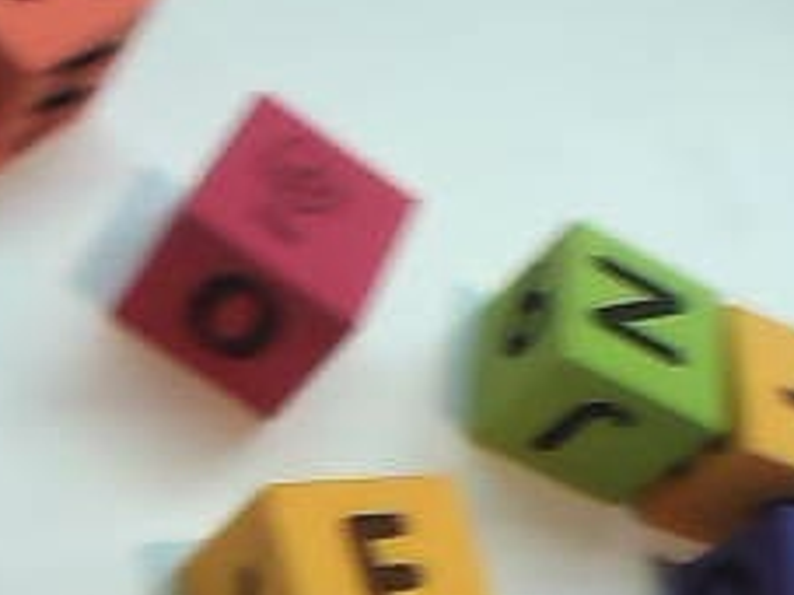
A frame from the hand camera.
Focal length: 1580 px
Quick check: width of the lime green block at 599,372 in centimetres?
~7.6 centimeters.
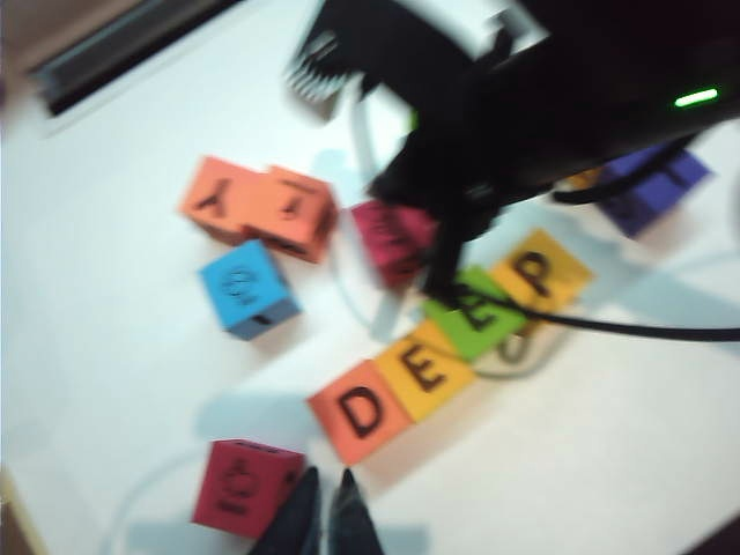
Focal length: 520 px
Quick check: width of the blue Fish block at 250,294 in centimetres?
~5.2 centimeters.
